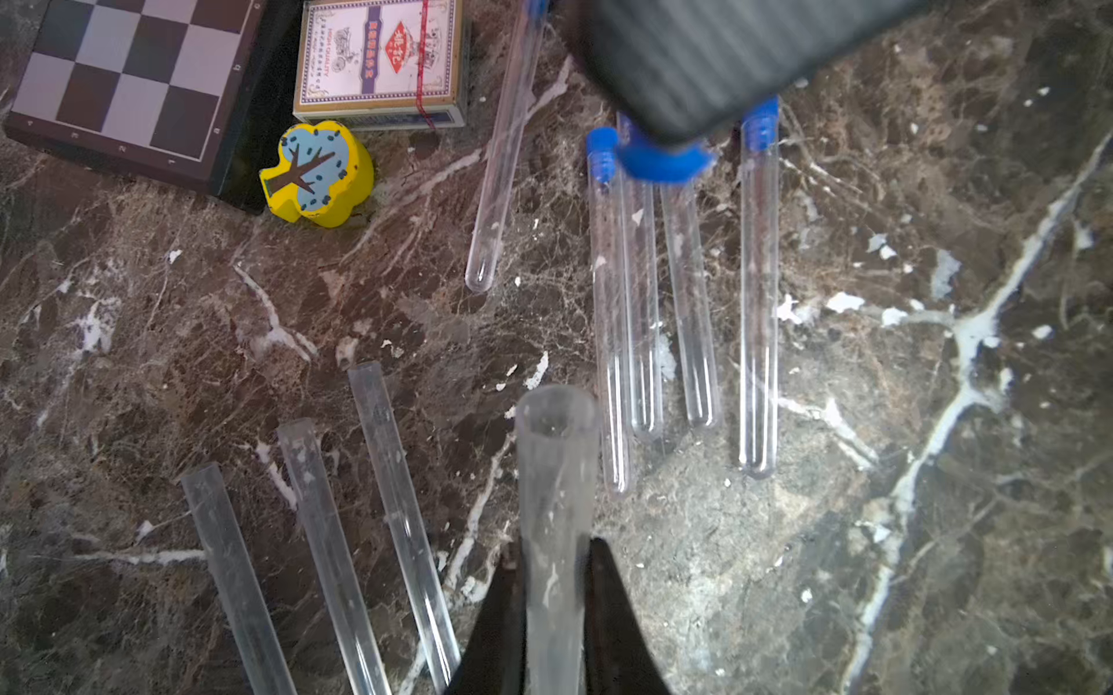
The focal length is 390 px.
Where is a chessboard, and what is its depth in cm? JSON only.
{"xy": [145, 76], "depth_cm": 20.4}
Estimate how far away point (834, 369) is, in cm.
17.4
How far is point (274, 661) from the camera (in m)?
0.194
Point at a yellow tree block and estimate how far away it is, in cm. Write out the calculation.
Pixel: (319, 182)
Opposite edges: (290, 221), (348, 130)
Span in the image = sqrt((348 - 290)**2 + (221 - 130)**2) = 108 px
Real span ~ 5.6 cm
Depth = focal length * real span / span in the image = 390 * 5.6 / 108 = 20.2 cm
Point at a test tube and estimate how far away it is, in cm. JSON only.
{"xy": [206, 496], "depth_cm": 19.8}
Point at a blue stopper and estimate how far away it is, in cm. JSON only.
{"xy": [767, 119], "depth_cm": 17.5}
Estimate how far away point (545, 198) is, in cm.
20.0
